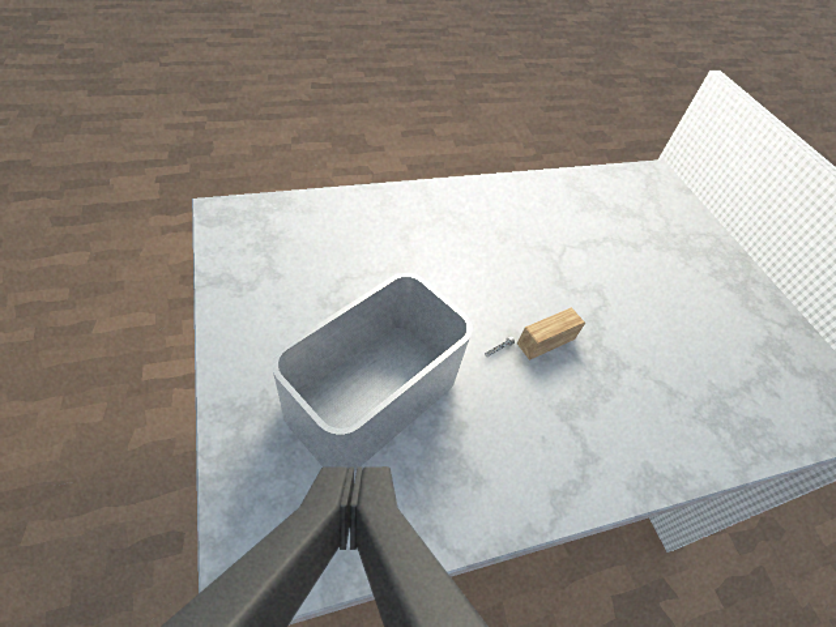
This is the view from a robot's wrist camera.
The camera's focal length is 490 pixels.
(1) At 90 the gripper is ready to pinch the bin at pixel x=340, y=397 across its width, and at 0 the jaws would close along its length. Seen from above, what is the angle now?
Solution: 43 degrees.
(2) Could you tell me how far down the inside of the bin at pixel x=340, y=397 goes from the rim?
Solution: 97mm.
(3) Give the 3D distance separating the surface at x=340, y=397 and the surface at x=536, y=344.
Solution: 239mm.
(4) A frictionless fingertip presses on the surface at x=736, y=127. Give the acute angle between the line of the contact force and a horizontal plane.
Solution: 0 degrees.
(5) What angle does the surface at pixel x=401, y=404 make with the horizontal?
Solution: 90 degrees.
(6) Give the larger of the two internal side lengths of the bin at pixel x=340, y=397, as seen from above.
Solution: 180mm.
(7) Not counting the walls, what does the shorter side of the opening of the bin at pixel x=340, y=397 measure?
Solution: 101mm.
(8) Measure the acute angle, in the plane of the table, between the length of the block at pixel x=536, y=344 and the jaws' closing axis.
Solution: 28 degrees.
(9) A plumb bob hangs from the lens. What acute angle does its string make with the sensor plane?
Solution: 52 degrees.
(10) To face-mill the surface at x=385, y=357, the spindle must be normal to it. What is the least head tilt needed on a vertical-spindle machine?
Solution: 0 degrees.
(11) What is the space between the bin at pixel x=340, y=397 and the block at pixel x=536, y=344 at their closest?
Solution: 94mm.
